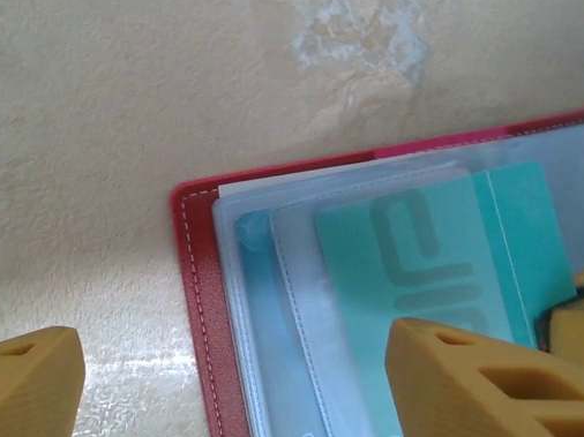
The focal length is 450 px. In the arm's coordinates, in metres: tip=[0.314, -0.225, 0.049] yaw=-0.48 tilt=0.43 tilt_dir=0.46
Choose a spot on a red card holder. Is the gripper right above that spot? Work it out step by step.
Red card holder: at (193, 197)
Going straight down, the gripper lands at: (199, 290)
Error right in the image ~ -0.002 m
Error up in the image ~ 0.026 m
Image right, in the arm's axes = (cos(yaw), sin(yaw)) = (cos(-0.48), sin(-0.48)) = (0.887, -0.462)
Image up, in the arm's axes = (-sin(yaw), cos(yaw)) = (0.462, 0.887)
Move = error right * image right + error up * image up = -0.002 * (0.887, -0.462) + 0.026 * (0.462, 0.887) = (0.010, 0.024) m
Goal = tip + move = (0.314, -0.225) + (0.010, 0.024) = (0.324, -0.201) m
Distance to move = sqrt(0.010**2 + 0.024**2) = 0.026 m
Lined up (within 0.02 m)? 0.026 >= 0.02, so no
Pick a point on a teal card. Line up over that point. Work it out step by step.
Teal card: at (463, 253)
Going straight down, the gripper lands at: (199, 290)
Error right in the image ~ 0.069 m
Error up in the image ~ 0.011 m
Image right, in the arm's axes = (cos(yaw), sin(yaw)) = (cos(-0.48), sin(-0.48)) = (0.887, -0.462)
Image up, in the arm's axes = (-sin(yaw), cos(yaw)) = (0.462, 0.887)
Move = error right * image right + error up * image up = 0.069 * (0.887, -0.462) + 0.011 * (0.462, 0.887) = (0.066, -0.022) m
Goal = tip + move = (0.314, -0.225) + (0.066, -0.022) = (0.380, -0.247) m
Distance to move = sqrt(0.066**2 + (-0.022)**2) = 0.070 m
Lined up already (within 0.02 m)? 0.070 >= 0.02, so no
